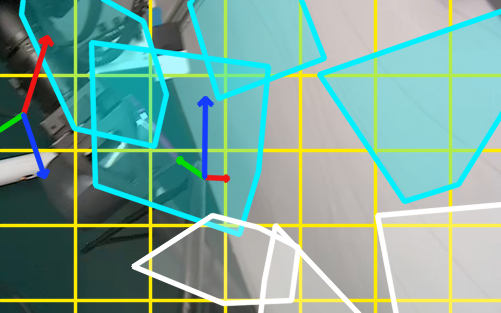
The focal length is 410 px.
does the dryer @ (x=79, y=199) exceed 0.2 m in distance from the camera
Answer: Yep.
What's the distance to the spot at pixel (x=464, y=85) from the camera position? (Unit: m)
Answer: Somewhere near 0.580 m.
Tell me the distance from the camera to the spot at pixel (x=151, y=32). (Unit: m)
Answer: I'd say 0.339 m.
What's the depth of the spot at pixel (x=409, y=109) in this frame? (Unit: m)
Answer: Its depth is about 0.625 m.
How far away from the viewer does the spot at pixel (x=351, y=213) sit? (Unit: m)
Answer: Estimated at 0.680 m.
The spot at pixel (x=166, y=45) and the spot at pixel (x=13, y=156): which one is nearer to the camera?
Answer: The closer one is the spot at pixel (x=166, y=45).
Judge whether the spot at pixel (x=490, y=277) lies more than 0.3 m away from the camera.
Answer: Yep.
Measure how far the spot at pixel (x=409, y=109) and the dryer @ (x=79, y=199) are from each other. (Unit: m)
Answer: Straight line: 0.480 m.
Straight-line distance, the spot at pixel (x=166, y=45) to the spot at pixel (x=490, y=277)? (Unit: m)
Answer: It comes to 0.476 m.
